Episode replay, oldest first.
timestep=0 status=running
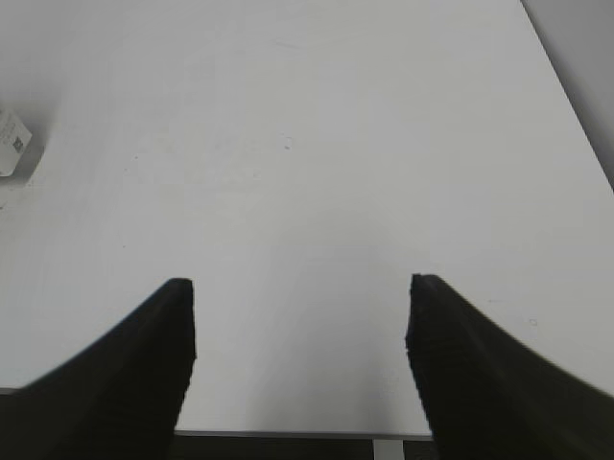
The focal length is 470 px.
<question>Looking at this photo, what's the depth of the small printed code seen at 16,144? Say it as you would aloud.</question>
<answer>forty-two centimetres</answer>
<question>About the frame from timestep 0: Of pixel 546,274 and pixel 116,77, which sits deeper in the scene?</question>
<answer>pixel 116,77</answer>
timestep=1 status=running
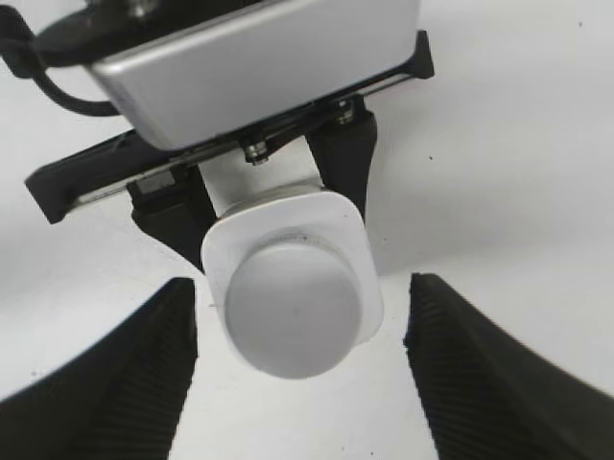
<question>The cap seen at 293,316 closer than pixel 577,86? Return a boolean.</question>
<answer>true</answer>
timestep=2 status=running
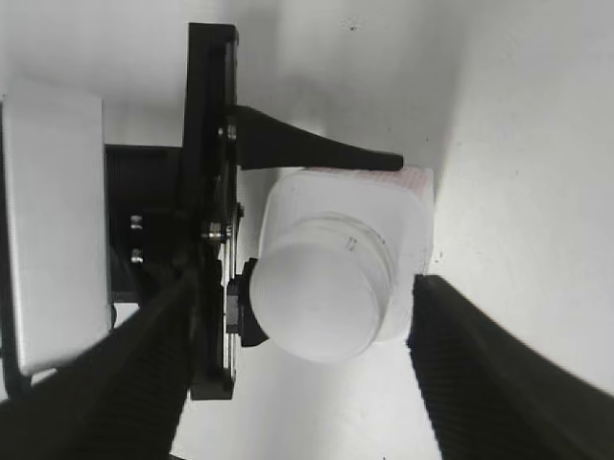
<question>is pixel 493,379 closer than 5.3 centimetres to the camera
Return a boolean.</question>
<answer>false</answer>
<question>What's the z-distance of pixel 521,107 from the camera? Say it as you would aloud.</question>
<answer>twenty-two centimetres</answer>
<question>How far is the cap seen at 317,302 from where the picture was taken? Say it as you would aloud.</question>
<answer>thirteen centimetres</answer>
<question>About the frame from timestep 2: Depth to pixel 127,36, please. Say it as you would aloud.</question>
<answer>twenty-seven centimetres</answer>
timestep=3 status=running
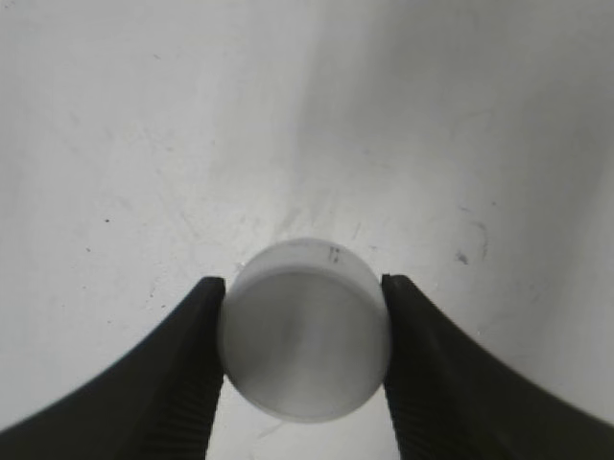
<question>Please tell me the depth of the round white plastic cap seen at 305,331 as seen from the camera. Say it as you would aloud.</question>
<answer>ten centimetres</answer>
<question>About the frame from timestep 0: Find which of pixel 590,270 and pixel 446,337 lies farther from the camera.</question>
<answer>pixel 590,270</answer>
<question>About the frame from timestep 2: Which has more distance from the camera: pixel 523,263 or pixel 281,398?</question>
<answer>pixel 281,398</answer>
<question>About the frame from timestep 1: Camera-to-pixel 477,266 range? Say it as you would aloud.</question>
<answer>twenty-six centimetres</answer>
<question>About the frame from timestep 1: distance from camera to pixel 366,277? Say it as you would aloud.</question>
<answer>sixteen centimetres</answer>
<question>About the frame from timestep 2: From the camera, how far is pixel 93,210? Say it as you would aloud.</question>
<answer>twelve centimetres</answer>
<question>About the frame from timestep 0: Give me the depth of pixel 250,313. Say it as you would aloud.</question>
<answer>thirty-seven centimetres</answer>
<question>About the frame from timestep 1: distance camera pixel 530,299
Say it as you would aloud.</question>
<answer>twenty-six centimetres</answer>
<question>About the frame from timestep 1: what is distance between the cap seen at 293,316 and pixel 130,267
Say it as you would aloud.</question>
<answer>fifteen centimetres</answer>
